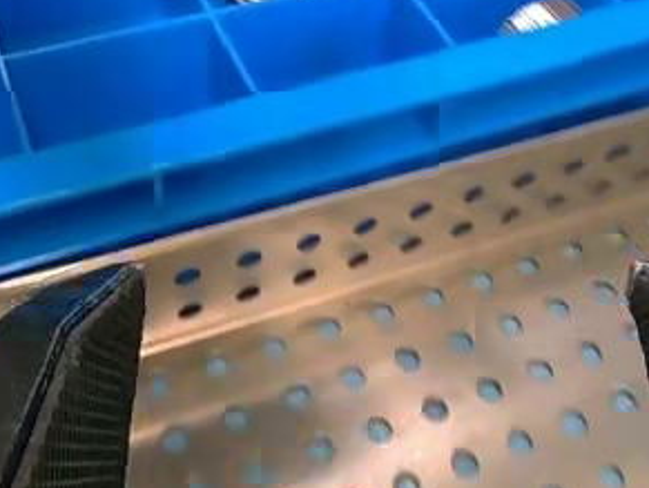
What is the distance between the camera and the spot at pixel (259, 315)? Estimated at 22.2 cm.
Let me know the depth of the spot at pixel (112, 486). It's about 8.6 cm away.
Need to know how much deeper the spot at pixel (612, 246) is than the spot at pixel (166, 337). Close to 3.8 cm.
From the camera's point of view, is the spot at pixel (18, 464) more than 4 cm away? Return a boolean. True
